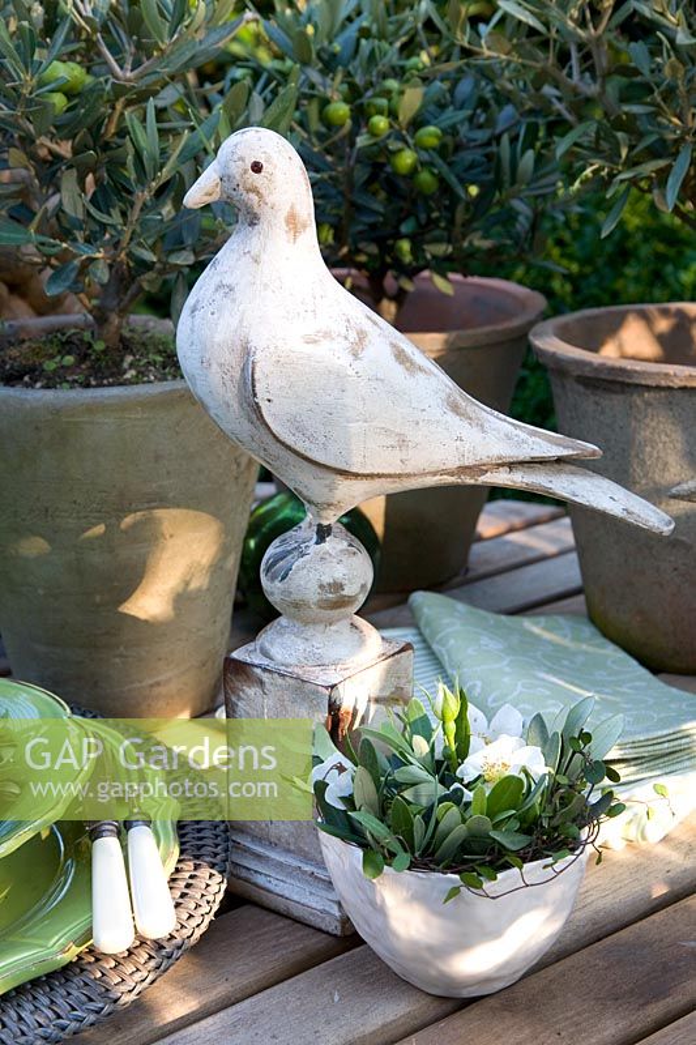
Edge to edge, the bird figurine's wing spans 0.076 m.
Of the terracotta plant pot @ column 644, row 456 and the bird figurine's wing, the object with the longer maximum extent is the terracotta plant pot.
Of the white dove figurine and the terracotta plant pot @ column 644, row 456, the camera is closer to the white dove figurine.
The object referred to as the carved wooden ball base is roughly 0.213 m long.
